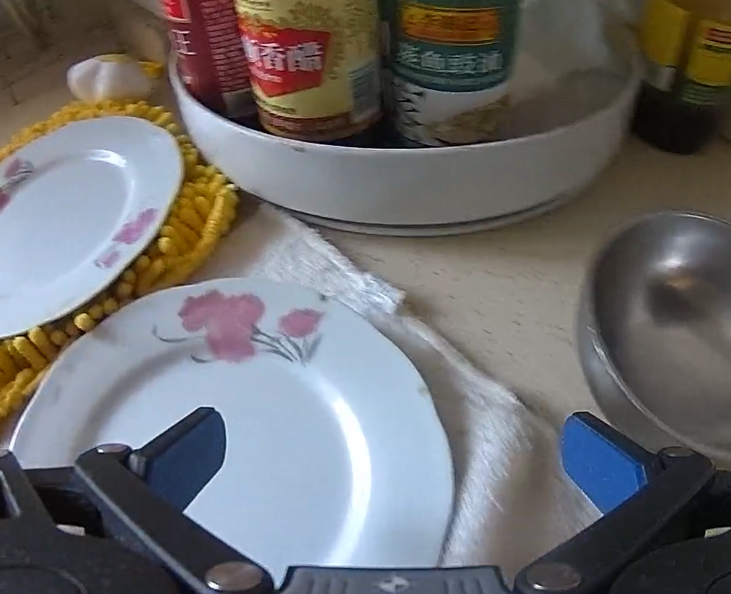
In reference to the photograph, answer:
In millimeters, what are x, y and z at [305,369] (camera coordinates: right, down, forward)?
(-24, 29, 216)

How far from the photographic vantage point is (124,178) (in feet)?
0.955

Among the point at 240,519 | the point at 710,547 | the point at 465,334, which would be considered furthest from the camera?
the point at 465,334

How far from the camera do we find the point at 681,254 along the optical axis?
0.658 feet

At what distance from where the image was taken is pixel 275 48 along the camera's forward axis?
0.208m

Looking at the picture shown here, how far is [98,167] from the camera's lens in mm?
302

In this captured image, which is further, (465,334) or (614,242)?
(465,334)

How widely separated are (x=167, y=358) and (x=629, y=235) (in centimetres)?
19.9

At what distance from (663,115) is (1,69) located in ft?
2.097

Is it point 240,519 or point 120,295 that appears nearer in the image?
point 240,519

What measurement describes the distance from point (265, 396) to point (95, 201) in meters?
0.163

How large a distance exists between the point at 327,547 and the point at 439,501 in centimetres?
4.2

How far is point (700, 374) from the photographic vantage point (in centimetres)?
18.7

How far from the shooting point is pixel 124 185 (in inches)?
11.26

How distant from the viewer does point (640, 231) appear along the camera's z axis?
0.201m

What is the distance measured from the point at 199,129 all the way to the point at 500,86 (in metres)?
0.157

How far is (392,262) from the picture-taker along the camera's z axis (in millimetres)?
264

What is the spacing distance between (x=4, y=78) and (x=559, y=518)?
621 mm

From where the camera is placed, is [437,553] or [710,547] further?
[437,553]

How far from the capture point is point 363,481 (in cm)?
19.0

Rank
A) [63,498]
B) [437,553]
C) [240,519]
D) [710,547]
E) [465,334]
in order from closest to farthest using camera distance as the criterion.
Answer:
[710,547] → [63,498] → [437,553] → [240,519] → [465,334]

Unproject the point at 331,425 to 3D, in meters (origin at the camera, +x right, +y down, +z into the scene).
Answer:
(-0.013, 0.049, 0.206)

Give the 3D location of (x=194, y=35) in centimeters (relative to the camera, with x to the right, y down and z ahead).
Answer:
(-8.6, -12.9, 23.9)
